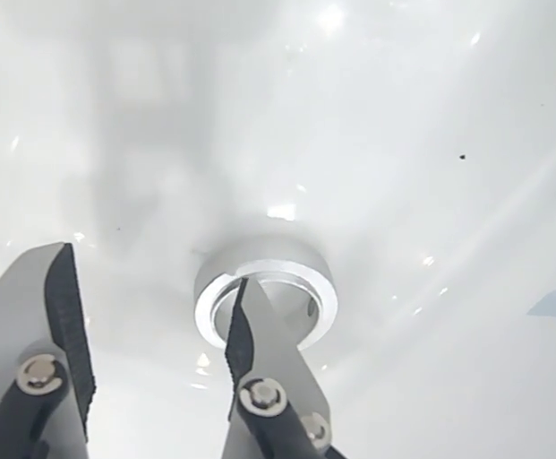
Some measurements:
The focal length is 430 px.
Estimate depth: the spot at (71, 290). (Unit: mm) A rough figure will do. 103 mm
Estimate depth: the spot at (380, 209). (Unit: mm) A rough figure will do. 150 mm
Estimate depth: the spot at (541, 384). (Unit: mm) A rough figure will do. 223 mm
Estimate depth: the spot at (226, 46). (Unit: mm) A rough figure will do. 115 mm
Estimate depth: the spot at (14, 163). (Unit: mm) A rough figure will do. 120 mm
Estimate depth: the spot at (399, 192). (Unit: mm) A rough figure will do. 148 mm
